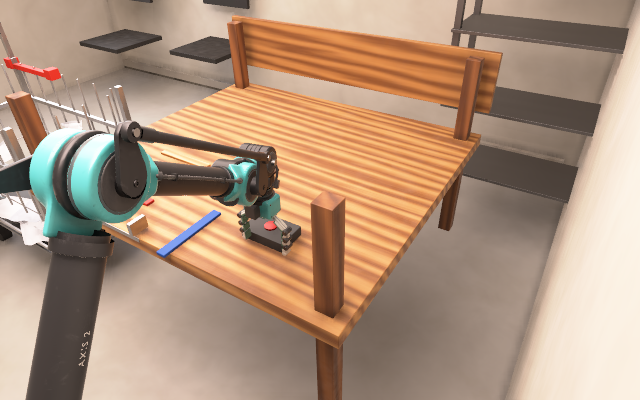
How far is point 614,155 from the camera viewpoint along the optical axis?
743 millimetres

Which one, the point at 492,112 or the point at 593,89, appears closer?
the point at 492,112

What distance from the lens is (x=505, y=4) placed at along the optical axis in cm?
265.3

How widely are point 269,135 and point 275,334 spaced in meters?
0.862

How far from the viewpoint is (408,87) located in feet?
5.842

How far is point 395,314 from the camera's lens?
2025mm

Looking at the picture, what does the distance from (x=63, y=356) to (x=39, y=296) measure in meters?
1.940

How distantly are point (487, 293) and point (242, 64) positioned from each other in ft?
5.192

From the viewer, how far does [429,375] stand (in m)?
1.770

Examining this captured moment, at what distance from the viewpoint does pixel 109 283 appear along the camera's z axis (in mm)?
2219

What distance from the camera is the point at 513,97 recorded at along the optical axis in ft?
7.314

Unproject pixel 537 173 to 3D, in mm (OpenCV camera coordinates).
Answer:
(1119, -136, 2299)

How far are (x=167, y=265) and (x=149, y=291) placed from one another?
185mm

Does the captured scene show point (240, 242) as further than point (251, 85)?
No

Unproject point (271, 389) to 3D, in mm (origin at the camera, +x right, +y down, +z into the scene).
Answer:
(-188, 735, 1733)

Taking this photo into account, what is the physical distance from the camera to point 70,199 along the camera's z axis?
522mm

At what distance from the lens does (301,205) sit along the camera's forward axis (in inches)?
53.36

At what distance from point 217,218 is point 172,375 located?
0.859m

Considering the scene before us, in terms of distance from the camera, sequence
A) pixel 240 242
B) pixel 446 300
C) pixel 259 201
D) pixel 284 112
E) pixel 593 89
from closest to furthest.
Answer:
pixel 259 201, pixel 240 242, pixel 284 112, pixel 446 300, pixel 593 89

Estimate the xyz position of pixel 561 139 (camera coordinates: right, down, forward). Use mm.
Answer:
(1549, -388, 2865)

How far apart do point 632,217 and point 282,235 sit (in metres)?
0.794

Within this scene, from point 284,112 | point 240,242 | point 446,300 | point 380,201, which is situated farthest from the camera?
point 446,300

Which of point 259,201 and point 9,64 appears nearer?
point 259,201
